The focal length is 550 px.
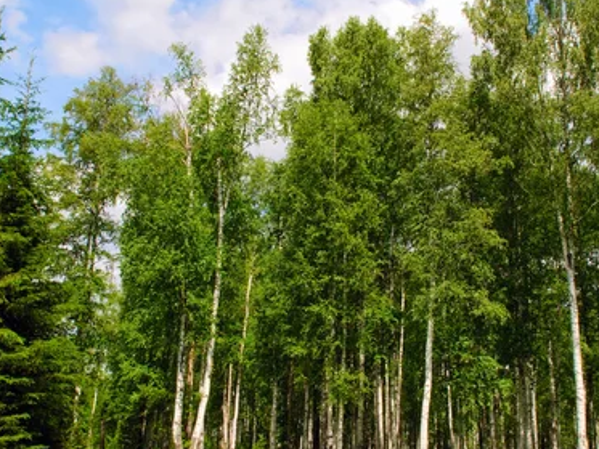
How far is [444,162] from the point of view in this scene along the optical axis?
64.1 ft

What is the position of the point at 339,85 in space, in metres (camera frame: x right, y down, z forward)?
(1.75, -6.00, 23.66)

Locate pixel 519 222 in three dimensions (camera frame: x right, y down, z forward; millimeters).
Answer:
(9509, -110, 23651)

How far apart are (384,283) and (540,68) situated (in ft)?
35.9

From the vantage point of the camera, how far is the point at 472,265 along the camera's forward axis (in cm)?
1961

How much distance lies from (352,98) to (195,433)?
1466 cm

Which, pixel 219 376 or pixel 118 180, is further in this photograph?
pixel 219 376

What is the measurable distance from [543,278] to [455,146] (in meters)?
8.09

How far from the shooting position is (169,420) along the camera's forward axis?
3237 cm

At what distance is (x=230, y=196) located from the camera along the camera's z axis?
2301cm

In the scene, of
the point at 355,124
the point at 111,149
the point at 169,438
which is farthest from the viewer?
the point at 169,438

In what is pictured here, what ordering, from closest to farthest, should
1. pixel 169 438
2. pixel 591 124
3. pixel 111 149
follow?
pixel 591 124
pixel 111 149
pixel 169 438

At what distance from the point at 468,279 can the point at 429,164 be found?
4.54 m

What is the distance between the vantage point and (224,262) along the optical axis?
22.1 meters

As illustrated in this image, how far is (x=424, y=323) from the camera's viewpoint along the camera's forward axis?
23.9 metres

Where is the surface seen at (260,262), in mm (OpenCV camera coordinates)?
(-1898, 1867, 27563)

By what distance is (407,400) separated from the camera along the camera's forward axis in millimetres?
35742

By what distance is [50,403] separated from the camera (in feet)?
47.5

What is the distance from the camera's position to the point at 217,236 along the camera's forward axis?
74.2 ft

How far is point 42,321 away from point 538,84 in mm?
17644

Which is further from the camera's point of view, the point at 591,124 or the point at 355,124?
the point at 355,124

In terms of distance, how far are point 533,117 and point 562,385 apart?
2030cm
